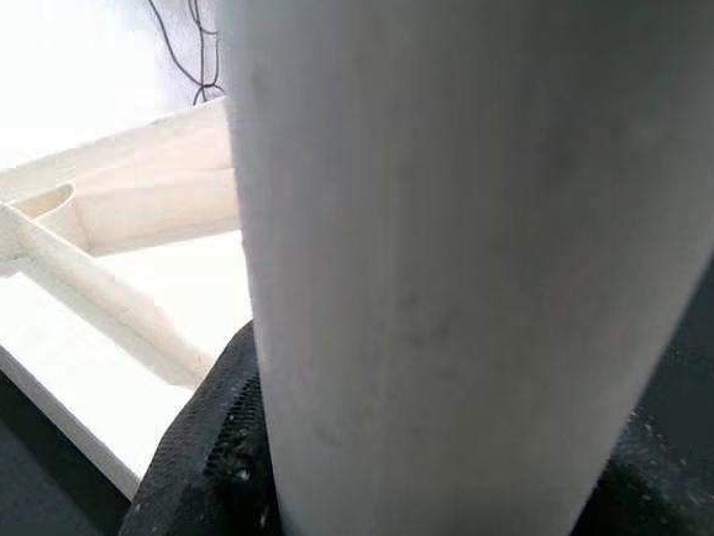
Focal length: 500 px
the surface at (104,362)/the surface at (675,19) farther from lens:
surface at (104,362)
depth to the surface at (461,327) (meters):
0.046
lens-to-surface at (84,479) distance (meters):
0.185
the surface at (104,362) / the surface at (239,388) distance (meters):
0.174
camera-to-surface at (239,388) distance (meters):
0.067
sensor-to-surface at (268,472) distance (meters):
0.061
